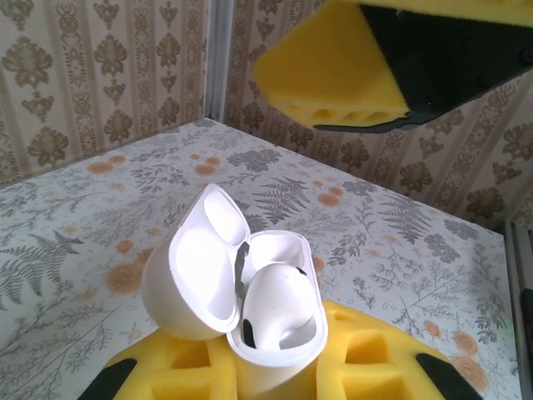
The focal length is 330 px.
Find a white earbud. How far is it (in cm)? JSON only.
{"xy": [280, 303], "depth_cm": 6.4}
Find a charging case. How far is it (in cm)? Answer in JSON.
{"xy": [187, 287], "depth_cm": 5.7}
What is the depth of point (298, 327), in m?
0.067
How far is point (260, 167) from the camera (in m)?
0.661
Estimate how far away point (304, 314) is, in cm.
6.6
